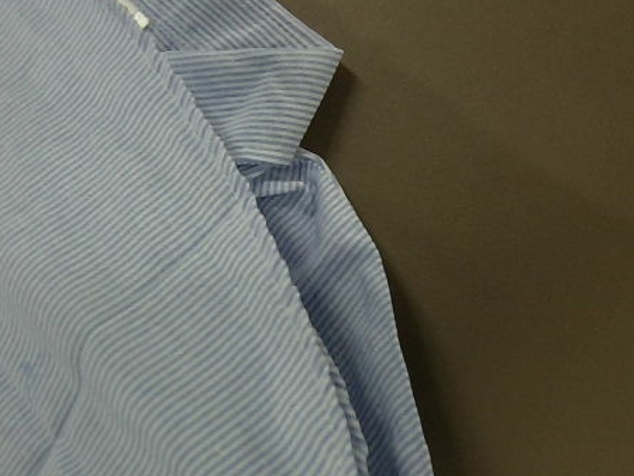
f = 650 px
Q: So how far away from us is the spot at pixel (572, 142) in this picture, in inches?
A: 8.8 in
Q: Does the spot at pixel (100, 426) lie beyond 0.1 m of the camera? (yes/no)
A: yes
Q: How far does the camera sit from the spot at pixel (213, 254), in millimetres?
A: 211 mm
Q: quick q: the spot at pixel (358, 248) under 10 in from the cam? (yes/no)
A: yes
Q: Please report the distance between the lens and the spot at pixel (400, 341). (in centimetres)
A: 22.9 cm
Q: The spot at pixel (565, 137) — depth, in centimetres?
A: 22.4 cm
